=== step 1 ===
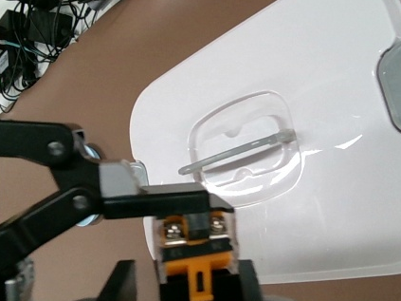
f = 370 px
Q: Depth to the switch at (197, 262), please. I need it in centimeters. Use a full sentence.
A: Looking through the camera, the switch at (197, 262) is about 13.9 centimetres away.
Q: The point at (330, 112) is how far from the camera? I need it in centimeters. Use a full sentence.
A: Along the camera's viewing axis, the point at (330, 112) is 28.0 centimetres out.
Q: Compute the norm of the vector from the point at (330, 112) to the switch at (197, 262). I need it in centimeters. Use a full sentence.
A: The distance from the point at (330, 112) to the switch at (197, 262) is 18.8 centimetres.
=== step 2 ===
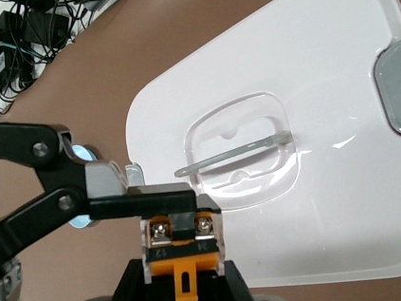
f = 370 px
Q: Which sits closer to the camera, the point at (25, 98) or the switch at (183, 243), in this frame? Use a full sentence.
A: Depth-wise, of the point at (25, 98) and the switch at (183, 243), the nearer is the switch at (183, 243).
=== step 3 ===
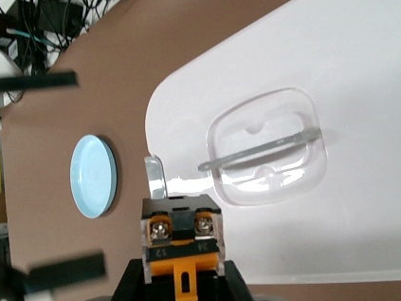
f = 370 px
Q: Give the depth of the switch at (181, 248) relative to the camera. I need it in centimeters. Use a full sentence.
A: The distance between the lens and the switch at (181, 248) is 13.0 centimetres.
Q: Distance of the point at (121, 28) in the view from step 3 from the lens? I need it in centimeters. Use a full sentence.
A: Along the camera's viewing axis, the point at (121, 28) in the view from step 3 is 76.2 centimetres out.
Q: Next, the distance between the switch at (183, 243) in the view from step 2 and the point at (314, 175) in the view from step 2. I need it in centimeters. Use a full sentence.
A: distance from the switch at (183, 243) in the view from step 2 to the point at (314, 175) in the view from step 2 is roughly 18.0 centimetres
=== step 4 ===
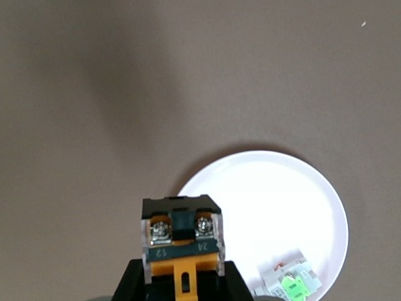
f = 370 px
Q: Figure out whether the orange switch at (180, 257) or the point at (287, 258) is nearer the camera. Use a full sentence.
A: Comparing the point at (287, 258) with the orange switch at (180, 257), the nearer to the camera is the orange switch at (180, 257).
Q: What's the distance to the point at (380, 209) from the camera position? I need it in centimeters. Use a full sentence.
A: The depth of the point at (380, 209) is 38.0 centimetres.
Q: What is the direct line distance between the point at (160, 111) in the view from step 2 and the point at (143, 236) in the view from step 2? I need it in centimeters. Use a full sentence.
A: The direct distance between the point at (160, 111) in the view from step 2 and the point at (143, 236) in the view from step 2 works out to 29.4 centimetres.
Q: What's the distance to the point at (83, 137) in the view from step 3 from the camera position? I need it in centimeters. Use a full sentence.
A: Measured from the camera, the point at (83, 137) in the view from step 3 is 85.3 centimetres away.
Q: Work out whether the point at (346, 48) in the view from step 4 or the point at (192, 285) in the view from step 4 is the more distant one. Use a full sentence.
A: Ranking the point at (346, 48) in the view from step 4 and the point at (192, 285) in the view from step 4 by depth, the farther comes out as the point at (346, 48) in the view from step 4.
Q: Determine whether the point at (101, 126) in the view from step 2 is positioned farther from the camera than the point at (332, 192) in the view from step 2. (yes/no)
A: yes
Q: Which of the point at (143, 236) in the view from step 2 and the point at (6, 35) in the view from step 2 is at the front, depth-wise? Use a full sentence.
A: Of the point at (143, 236) in the view from step 2 and the point at (6, 35) in the view from step 2, the shallower in depth is the point at (143, 236) in the view from step 2.
